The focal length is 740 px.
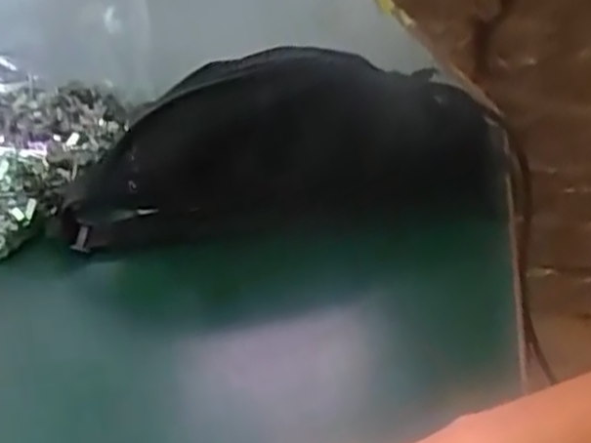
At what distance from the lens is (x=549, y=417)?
0.33m

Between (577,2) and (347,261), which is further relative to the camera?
(577,2)

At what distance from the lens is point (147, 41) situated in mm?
671

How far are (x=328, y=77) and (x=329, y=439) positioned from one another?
0.29 meters

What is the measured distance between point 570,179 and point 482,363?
828mm

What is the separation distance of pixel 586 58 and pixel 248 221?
93.1 cm

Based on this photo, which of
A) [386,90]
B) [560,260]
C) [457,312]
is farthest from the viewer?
[560,260]

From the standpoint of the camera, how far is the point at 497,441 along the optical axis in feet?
1.02

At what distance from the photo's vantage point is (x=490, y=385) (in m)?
0.61

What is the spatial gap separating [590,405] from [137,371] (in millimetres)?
304

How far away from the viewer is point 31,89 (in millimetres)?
573

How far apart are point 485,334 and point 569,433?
27.6 centimetres

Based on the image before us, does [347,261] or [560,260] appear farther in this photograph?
[560,260]

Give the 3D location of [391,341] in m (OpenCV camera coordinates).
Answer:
(0.074, 0.092, 0.573)

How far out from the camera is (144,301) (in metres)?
0.51

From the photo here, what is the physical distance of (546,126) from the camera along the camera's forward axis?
4.238 feet

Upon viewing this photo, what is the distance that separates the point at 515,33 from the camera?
122.6cm

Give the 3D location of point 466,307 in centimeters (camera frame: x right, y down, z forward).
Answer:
(13.3, 6.7, 58.3)

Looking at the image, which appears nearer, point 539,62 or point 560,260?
point 539,62

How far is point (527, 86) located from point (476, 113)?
0.80m

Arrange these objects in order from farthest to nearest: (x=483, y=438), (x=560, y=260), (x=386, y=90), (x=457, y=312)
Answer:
(x=560, y=260)
(x=457, y=312)
(x=386, y=90)
(x=483, y=438)

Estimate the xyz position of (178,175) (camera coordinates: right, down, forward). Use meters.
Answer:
(-0.078, -0.031, 0.486)

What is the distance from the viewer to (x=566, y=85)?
1.25 meters
